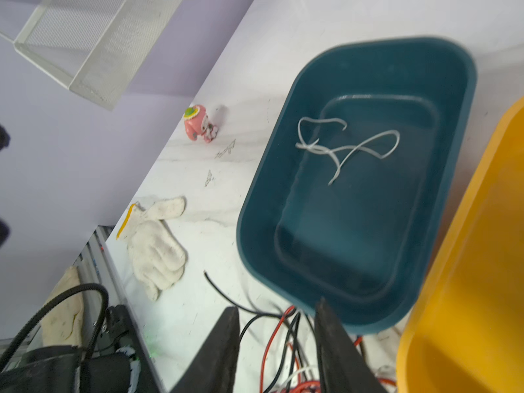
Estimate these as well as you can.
Between the blue tub at (338, 242) and the white glove at (157, 254), which is further from where the shot was taken?
the white glove
For my lab report, what is the width of the blue tub at (338, 242) (metres)?
0.163 metres
What does the blue tub at (338, 242) measure lengthwise (metres)?
0.242 metres
How far is the pink toy at (198, 127) from where the picture was taken (metres)?
0.364 metres
what's the real distance the pink toy at (198, 127) to the blue tub at (338, 242)
Answer in metres.
0.276 metres
